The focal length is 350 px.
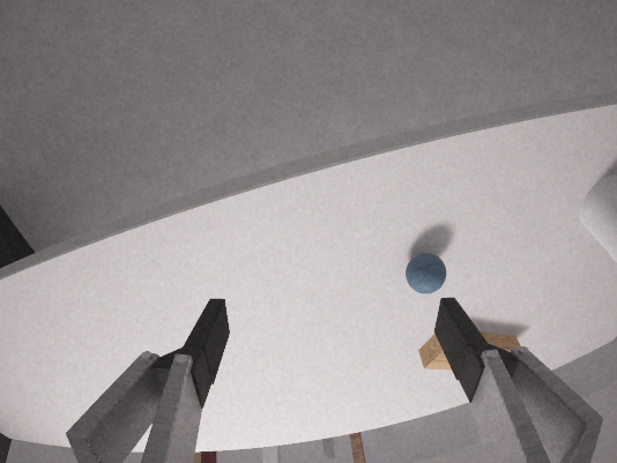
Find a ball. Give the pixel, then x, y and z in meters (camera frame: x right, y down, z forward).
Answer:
[425, 273], at (0.113, 0.040, 0.326)

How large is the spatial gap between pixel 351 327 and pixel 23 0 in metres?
1.324

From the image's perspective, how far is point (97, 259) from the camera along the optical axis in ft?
1.091

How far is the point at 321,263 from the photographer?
1.169 ft

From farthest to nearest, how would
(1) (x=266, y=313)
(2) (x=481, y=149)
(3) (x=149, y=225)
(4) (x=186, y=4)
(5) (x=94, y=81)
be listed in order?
1. (5) (x=94, y=81)
2. (4) (x=186, y=4)
3. (1) (x=266, y=313)
4. (3) (x=149, y=225)
5. (2) (x=481, y=149)

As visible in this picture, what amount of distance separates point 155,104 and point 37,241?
35.70 inches

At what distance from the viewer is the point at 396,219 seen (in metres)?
0.329

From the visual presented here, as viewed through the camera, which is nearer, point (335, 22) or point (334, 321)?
point (334, 321)

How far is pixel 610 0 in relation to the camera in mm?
760

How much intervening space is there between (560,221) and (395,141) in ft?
0.795

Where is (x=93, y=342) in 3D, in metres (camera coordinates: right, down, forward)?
(-0.311, 0.158, 0.424)

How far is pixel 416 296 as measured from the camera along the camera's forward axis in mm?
400

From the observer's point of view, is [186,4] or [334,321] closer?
[334,321]

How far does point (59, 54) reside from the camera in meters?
0.833

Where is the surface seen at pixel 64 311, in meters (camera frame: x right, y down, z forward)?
(-0.325, 0.104, 0.382)

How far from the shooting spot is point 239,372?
47.8 centimetres

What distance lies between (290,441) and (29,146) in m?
1.310

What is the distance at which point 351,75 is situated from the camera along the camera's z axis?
0.985 meters
